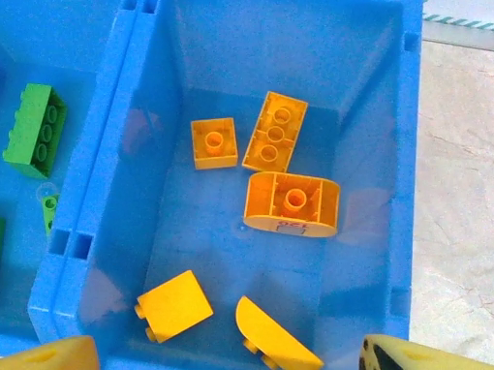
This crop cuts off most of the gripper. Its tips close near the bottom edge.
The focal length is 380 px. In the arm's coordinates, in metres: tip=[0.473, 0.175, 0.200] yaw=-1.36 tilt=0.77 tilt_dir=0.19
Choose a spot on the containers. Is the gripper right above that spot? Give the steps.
Containers: pixel (406, 172)
Spot straight below the gripper: (220, 343)
Offset right in the image ≈ 0.087 m
Offset up in the image ≈ 0.077 m
Image right, in the arm's axes = (cos(yaw), sin(yaw)) = (cos(-1.36), sin(-1.36)) = (0.209, -0.978)
Image up, in the arm's axes = (-sin(yaw), cos(yaw)) = (0.978, 0.209)
Move = offset right · image right + offset up · image up = 0.087 · (0.209, -0.978) + 0.077 · (0.978, 0.209) = (0.093, -0.069) m
Goal = tip + move = (0.473, 0.175) + (0.093, -0.069) = (0.566, 0.106) m
Length of the move = √(0.093² + (-0.069)²) = 0.116 m
Lined up (within 0.02 m)? 0.116 ≥ 0.02, so no
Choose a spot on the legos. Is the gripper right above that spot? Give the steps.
Legos: pixel (293, 203)
Spot straight below the gripper: (220, 343)
Offset right in the image ≈ 0.048 m
Offset up in the image ≈ 0.089 m
Image right, in the arm's axes = (cos(yaw), sin(yaw)) = (cos(-1.36), sin(-1.36)) = (0.209, -0.978)
Image up, in the arm's axes = (-sin(yaw), cos(yaw)) = (0.978, 0.209)
Move = offset right · image right + offset up · image up = 0.048 · (0.209, -0.978) + 0.089 · (0.978, 0.209) = (0.097, -0.028) m
Goal = tip + move = (0.473, 0.175) + (0.097, -0.028) = (0.570, 0.147) m
Length of the move = √(0.097² + (-0.028)²) = 0.101 m
Lined up (within 0.02 m)? 0.101 ≥ 0.02, so no
